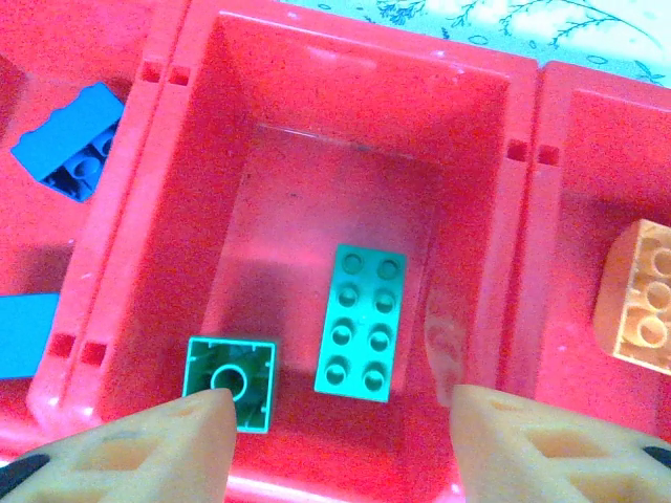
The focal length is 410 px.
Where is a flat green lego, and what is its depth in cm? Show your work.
Pixel: (362, 322)
Edge pixels: (350, 397), (373, 249)
Size in pixels = √((373 - 350)² + (397 - 249)²) = 150 px
Actual size ≈ 6.4 cm
Depth = focal length · actual size / size in pixels = 410 · 6.4 / 150 = 17.5 cm
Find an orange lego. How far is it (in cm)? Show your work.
Pixel: (637, 297)
Edge pixels: (631, 225), (631, 362)
Size in pixels = 362 - 225 = 137 px
Actual size ≈ 6.2 cm
Depth = focal length · actual size / size in pixels = 410 · 6.2 / 137 = 18.6 cm
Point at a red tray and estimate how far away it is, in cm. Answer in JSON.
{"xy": [315, 42], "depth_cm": 13.9}
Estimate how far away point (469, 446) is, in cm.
8.3
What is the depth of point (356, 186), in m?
0.206
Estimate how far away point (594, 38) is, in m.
0.228
